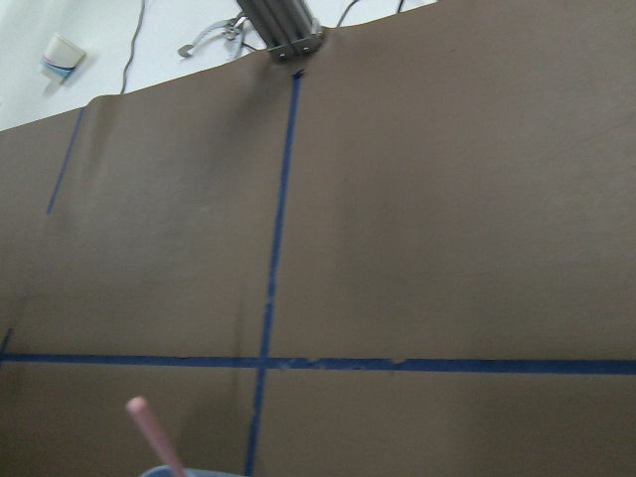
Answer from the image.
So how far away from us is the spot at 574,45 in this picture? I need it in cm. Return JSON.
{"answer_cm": 43.3}
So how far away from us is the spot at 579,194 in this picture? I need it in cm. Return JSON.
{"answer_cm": 37.9}
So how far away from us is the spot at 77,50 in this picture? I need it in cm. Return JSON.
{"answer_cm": 102.5}
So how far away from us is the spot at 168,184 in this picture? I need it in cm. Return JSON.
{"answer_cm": 59.2}
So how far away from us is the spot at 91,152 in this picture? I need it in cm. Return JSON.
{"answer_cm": 69.2}
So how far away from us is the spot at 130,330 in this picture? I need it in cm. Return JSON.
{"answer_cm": 52.4}
